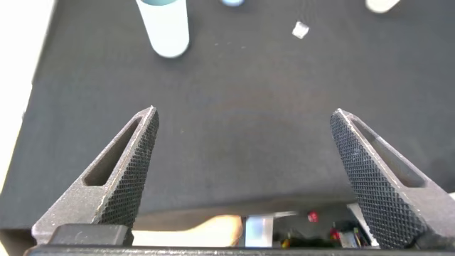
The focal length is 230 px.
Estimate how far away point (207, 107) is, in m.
0.35
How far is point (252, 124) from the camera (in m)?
0.34
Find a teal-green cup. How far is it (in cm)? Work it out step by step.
Pixel: (165, 27)
Endpoints: (146, 29), (188, 26)
Apparent span = √((188 − 146)² + (29 − 26)²) = 42 px
Real span ≈ 6.4 cm
Distance from the camera = focal length × real span ÷ apparent span = 230 × 6.4 ÷ 42 = 35.0 cm
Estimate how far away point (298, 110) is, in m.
0.36
